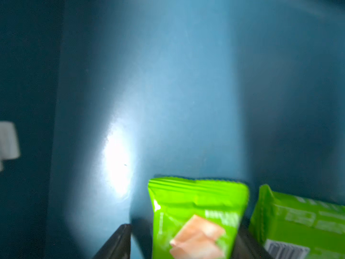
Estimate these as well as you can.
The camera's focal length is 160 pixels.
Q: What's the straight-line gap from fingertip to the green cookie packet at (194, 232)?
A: 1.6cm
